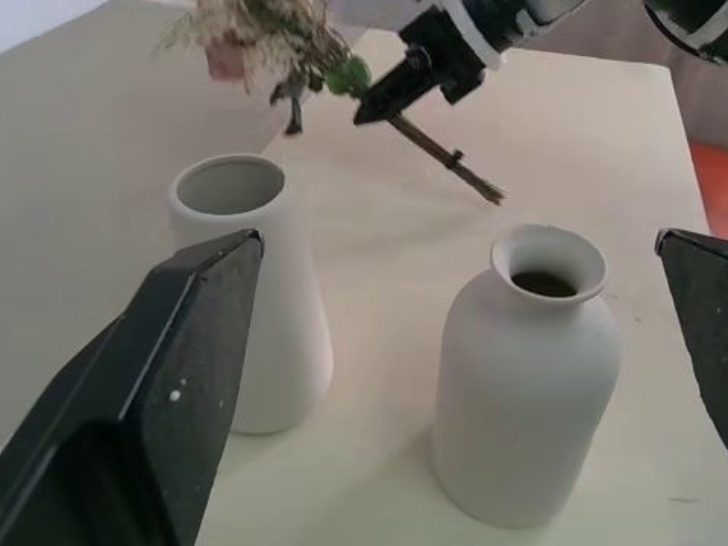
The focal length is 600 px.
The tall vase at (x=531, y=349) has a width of 7 centimeters.
